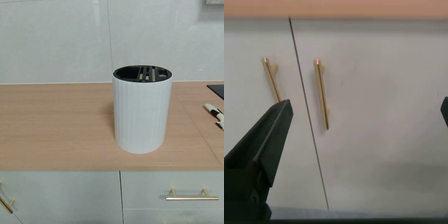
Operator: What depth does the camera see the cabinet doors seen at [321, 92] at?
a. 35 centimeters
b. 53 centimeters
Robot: a.
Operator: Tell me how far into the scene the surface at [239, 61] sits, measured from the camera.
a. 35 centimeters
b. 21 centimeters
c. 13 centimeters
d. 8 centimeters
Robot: a.
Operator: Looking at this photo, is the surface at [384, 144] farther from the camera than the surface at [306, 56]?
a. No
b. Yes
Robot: b.
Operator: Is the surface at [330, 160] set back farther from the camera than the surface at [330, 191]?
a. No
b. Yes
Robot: a.
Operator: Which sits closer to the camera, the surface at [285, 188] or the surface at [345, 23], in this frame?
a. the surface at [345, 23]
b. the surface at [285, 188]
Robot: a.
